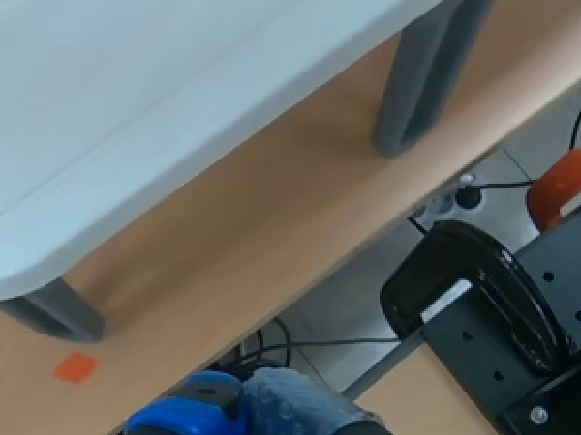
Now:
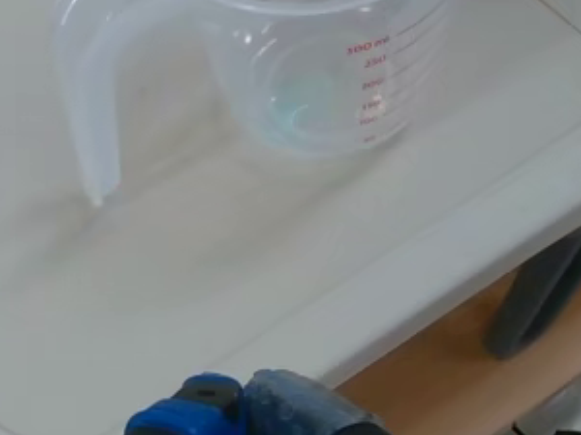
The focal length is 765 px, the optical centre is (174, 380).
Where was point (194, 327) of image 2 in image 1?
[75, 116]
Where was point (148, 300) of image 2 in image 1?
[32, 92]
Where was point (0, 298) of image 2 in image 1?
out of view
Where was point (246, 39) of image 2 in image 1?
out of view
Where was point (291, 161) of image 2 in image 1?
out of view
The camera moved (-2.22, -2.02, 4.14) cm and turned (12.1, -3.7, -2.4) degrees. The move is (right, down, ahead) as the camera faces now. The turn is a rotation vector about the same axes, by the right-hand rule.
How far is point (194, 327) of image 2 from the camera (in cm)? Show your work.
Same point in image 1: (75, 116)
Lens distortion: small
With the camera's turn undone = (75, 116) rotated by (-12.1, 3.7, 2.4) degrees = (136, 285)
Shift in x = 136 - 194 = -58 px
Pixels from centre = 136 - 174 = -38 px
Depth = (focal length · move right - pixels from centre · move ahead) / shift = (765 · (-2.22) - (-38) · 4.14) / (-58) = (-1698.3 - (-157.32)) / (-58) = -1540.98 / (-58) = 26.6 cm
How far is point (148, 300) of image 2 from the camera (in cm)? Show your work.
Same point in image 1: (32, 92)
Lens distortion: small
With the camera's turn undone = (32, 92) rotated by (-12.1, 3.7, 2.4) degrees = (97, 263)
Shift in x = 97 - 148 = -51 px
Pixels from centre = 97 - 174 = -77 px
Depth = (focal length · move right - pixels from centre · move ahead) / shift = (765 · (-2.22) - (-77) · 4.14) / (-51) = (-1698.3 - (-318.78)) / (-51) = -1379.52 / (-51) = 27.0 cm
